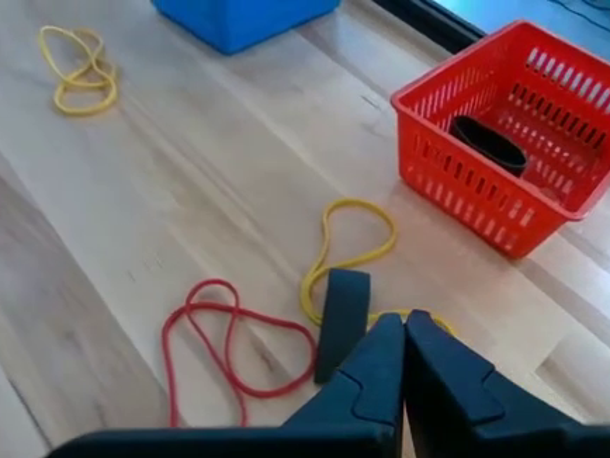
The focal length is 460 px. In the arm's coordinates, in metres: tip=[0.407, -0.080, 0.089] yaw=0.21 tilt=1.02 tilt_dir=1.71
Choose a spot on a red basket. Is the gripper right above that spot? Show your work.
Red basket: at (557, 99)
Going straight down, the gripper lands at: (361, 444)
Error right in the image ≈ 0.133 m
Error up in the image ≈ 0.229 m
Image right, in the arm's axes = (cos(yaw), sin(yaw)) = (cos(0.21), sin(0.21)) = (0.978, 0.208)
Image up, in the arm's axes = (-sin(yaw), cos(yaw)) = (-0.208, 0.978)
Move = error right × image right + error up × image up = 0.133 × (0.978, 0.208) + 0.229 × (-0.208, 0.978) = (0.082, 0.252) m
New position = tip + move = (0.407, -0.080) + (0.082, 0.252) = (0.489, 0.172) m
Length of the move = √(0.082² + 0.252²) = 0.265 m
Lined up (within 0.02 m)? 0.265 ≥ 0.02, so no
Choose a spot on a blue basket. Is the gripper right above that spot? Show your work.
Blue basket: at (232, 23)
Going straight down, the gripper lands at: (361, 444)
Error right in the image ≈ -0.095 m
Error up in the image ≈ 0.263 m
Image right, in the arm's axes = (cos(yaw), sin(yaw)) = (cos(0.21), sin(0.21)) = (0.978, 0.208)
Image up, in the arm's axes = (-sin(yaw), cos(yaw)) = (-0.208, 0.978)
Move = error right × image right + error up × image up = -0.095 × (0.978, 0.208) + 0.263 × (-0.208, 0.978) = (-0.148, 0.237) m
New position = tip + move = (0.407, -0.080) + (-0.148, 0.237) = (0.259, 0.157) m
Length of the move = √((-0.148)² + 0.237²) = 0.279 m
Lined up (within 0.02 m)? 0.279 ≥ 0.02, so no
